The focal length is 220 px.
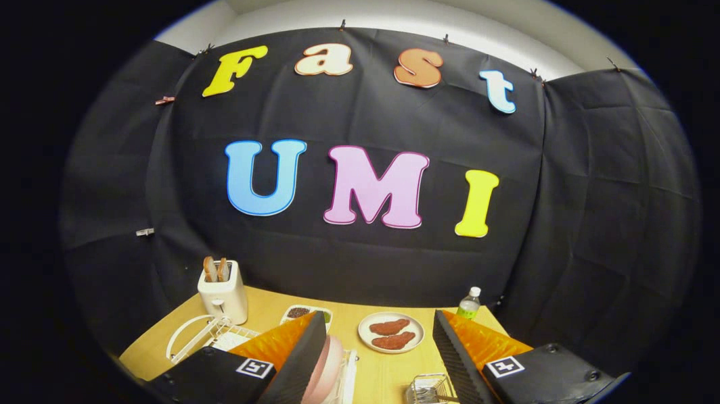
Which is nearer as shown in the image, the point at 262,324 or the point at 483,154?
the point at 262,324

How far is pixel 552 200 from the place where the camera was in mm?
715

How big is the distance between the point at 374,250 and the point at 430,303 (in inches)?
14.48

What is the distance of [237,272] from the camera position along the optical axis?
575 millimetres

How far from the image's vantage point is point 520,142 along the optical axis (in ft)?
2.443

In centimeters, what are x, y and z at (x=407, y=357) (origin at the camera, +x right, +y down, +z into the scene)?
(11.1, 46.2, 43.0)

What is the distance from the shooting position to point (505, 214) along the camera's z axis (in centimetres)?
77.8

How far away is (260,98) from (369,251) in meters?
0.779

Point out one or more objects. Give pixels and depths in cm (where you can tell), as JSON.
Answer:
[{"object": "pink plate", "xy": [325, 372]}, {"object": "clear bottle", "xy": [468, 303]}, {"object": "pale round plate", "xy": [391, 332], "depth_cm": 52.9}, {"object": "yellow wooden worktop", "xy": [385, 384], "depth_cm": 33.1}, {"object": "small wire basket", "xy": [427, 392]}, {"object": "white toaster", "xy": [223, 293], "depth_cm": 45.8}]

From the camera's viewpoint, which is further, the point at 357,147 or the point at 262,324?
the point at 357,147

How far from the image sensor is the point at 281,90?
690mm

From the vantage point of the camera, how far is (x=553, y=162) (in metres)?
0.713

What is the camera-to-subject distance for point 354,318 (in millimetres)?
616

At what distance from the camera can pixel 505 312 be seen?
32.35 inches

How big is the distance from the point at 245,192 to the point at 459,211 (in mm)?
787

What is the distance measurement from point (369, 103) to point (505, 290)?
116.1 cm

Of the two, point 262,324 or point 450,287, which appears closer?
point 262,324

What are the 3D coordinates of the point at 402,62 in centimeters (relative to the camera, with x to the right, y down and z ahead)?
(14.3, -63.3, 68.8)
